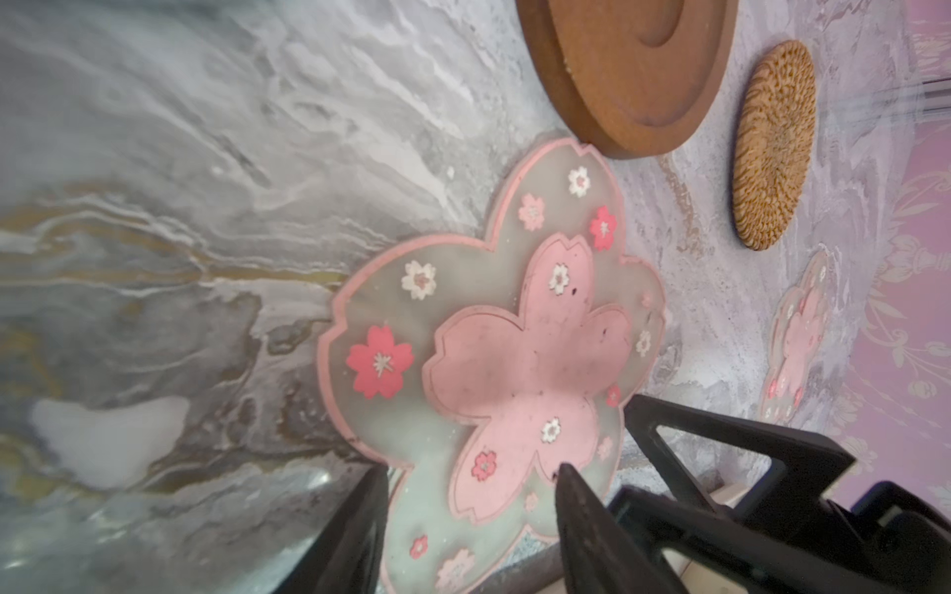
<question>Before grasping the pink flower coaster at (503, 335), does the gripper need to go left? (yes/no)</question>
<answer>no</answer>
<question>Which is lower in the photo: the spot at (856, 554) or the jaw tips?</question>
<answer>the spot at (856, 554)</answer>
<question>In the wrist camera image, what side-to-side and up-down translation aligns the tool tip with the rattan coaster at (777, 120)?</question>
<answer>6.9 in to the right, 3.3 in up</answer>
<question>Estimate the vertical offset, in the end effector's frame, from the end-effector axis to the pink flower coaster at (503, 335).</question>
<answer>1.0 in up</answer>
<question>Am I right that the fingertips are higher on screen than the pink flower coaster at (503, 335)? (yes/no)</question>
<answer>no</answer>
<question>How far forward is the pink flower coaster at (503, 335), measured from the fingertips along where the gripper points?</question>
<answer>1.2 in</answer>
